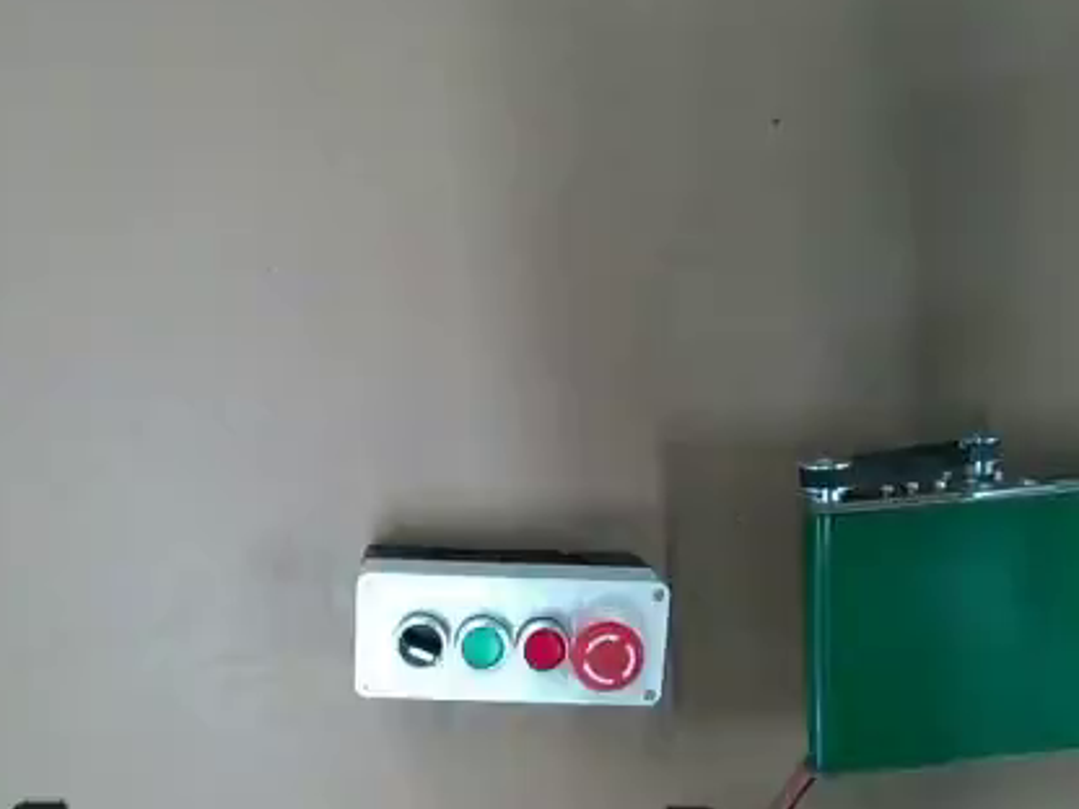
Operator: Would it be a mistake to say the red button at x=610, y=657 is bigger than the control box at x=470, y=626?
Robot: yes
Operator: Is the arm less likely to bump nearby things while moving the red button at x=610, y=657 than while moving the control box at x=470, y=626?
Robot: yes
